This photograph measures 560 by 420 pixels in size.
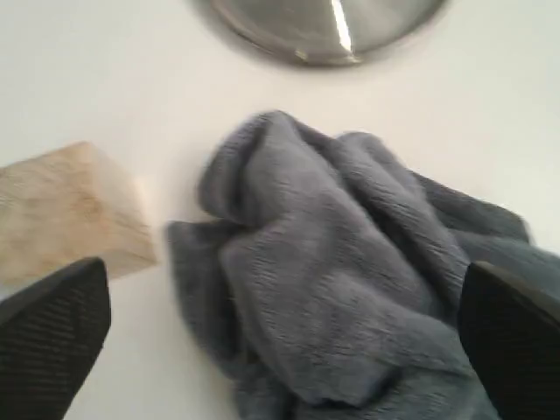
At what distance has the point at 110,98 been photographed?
39.5 centimetres

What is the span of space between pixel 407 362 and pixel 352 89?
247 millimetres

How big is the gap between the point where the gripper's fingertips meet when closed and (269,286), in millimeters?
128

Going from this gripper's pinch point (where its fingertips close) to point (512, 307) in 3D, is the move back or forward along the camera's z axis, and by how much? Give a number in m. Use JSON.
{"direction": "back", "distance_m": 0.024}

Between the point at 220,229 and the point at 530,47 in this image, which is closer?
the point at 220,229

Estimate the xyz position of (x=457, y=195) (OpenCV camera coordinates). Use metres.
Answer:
(0.126, 0.003, 0.307)

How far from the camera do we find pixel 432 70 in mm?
392

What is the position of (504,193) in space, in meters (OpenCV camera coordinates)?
(0.184, 0.002, 0.357)

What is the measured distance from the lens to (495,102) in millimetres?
381

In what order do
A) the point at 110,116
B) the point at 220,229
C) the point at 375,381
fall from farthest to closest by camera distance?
the point at 110,116 → the point at 220,229 → the point at 375,381

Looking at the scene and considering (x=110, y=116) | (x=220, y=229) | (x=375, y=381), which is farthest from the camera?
(x=110, y=116)

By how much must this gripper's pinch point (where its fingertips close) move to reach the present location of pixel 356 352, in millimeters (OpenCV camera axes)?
(38, 48, 102)

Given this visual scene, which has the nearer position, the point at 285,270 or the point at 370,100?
the point at 285,270

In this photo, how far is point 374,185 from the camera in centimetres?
26.3

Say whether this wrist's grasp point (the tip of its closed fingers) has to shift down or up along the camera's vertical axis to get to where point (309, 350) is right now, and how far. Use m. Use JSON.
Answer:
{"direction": "down", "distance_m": 0.051}

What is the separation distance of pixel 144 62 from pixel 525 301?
38.6cm

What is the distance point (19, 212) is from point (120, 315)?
0.111 m

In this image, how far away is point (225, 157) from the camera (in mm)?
310

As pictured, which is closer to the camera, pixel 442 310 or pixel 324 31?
pixel 442 310

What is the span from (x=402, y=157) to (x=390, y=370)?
0.197 metres

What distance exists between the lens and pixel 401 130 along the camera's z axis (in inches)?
14.80

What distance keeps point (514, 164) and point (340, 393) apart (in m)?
0.251

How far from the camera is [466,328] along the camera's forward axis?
0.117 meters

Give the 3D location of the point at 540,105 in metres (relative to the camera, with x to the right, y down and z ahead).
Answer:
(0.227, -0.075, 0.378)

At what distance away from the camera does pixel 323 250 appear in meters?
0.250

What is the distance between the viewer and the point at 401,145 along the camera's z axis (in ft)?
1.221

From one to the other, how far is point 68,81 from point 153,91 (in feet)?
0.262
